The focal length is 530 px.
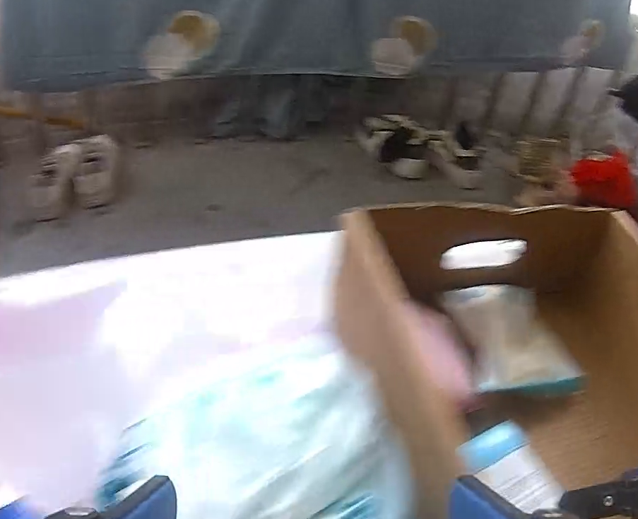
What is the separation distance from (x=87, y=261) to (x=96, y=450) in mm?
817

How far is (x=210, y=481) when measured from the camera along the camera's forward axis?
0.805ft

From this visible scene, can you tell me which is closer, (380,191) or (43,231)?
(43,231)

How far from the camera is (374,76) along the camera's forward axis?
1.389m

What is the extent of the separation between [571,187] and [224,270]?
4.131 feet

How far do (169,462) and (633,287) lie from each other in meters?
0.422

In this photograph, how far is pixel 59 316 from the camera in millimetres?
441

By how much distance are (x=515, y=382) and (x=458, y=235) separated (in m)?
0.134

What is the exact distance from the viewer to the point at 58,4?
1047 millimetres

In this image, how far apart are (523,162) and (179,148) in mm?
989

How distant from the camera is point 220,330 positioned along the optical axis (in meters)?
0.449

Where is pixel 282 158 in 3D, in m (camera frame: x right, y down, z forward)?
(-0.098, -0.282, 1.441)

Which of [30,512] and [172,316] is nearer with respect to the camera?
[30,512]

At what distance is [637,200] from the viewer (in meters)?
1.357

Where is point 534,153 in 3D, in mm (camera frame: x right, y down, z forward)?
(642, -338, 1479)

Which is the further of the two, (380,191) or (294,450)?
(380,191)

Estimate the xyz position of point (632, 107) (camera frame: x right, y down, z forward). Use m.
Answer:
(0.762, -0.410, 1.099)

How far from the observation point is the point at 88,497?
0.326 m

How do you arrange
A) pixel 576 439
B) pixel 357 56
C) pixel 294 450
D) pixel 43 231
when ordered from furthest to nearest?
pixel 357 56 → pixel 43 231 → pixel 576 439 → pixel 294 450

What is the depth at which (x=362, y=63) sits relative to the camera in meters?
1.359

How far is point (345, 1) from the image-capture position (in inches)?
48.24

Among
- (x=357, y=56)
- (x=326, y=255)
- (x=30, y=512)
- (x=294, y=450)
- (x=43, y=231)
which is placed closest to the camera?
(x=294, y=450)

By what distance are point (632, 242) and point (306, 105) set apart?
3.837ft
